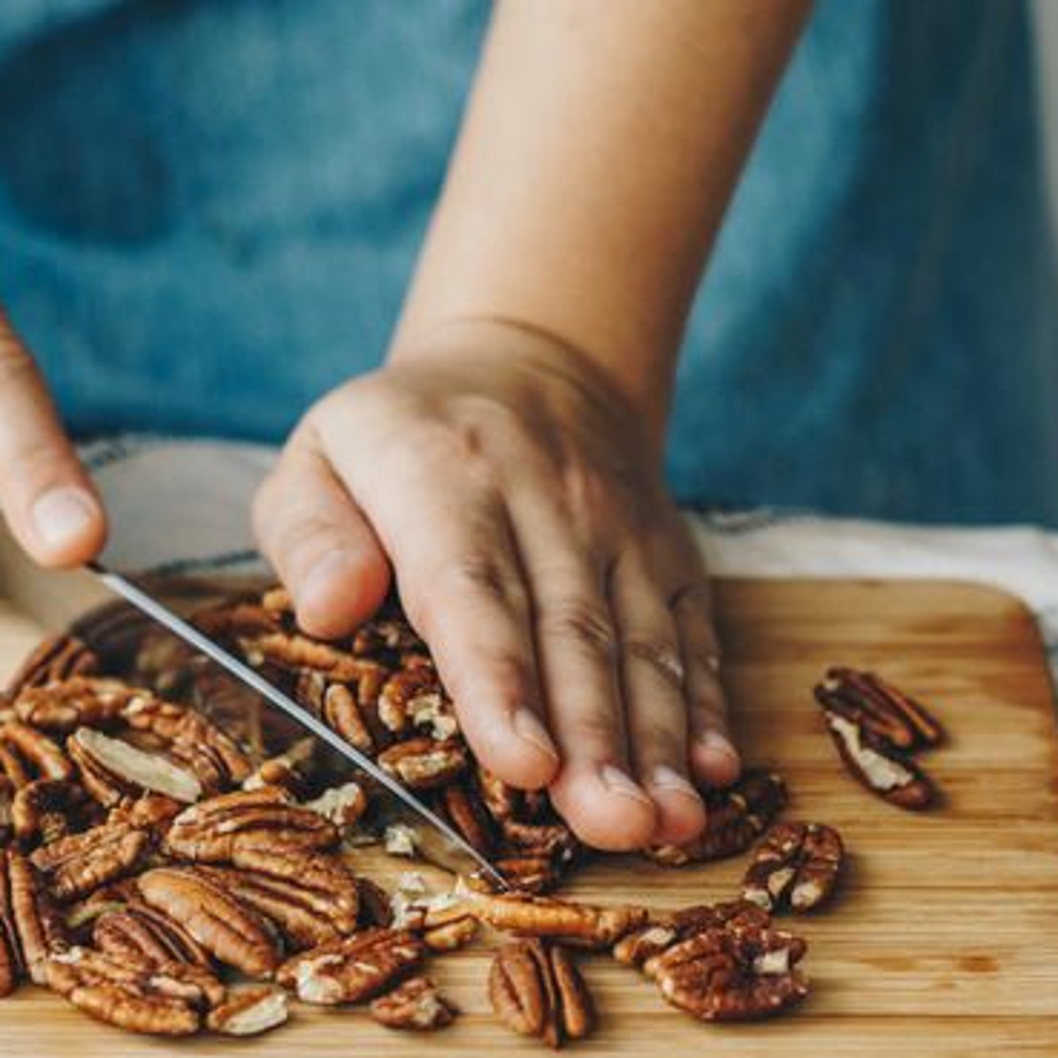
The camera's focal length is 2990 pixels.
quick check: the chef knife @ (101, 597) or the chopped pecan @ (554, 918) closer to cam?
the chopped pecan
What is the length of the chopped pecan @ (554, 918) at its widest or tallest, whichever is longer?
3.4 centimetres
